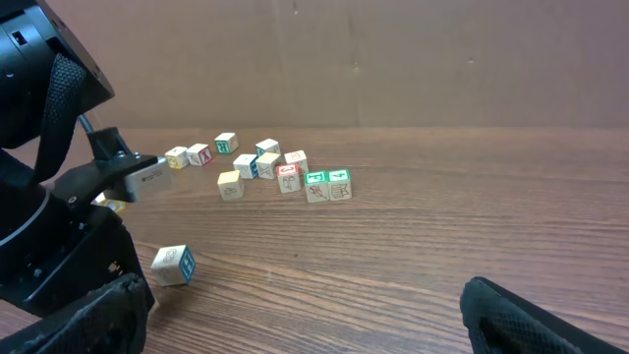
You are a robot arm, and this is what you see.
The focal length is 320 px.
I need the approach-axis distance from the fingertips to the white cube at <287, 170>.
351 millimeters.
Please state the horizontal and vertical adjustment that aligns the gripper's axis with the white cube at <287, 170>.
38 millimeters to the left, 114 millimeters down.
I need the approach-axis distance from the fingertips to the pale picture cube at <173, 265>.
186 millimeters.
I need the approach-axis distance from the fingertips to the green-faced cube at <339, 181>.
307 millimeters.
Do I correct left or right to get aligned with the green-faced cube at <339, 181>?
Right.
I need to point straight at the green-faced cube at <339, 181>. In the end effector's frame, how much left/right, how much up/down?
34 millimeters to the right, 110 millimeters down.
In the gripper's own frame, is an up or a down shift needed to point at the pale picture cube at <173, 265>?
Down.
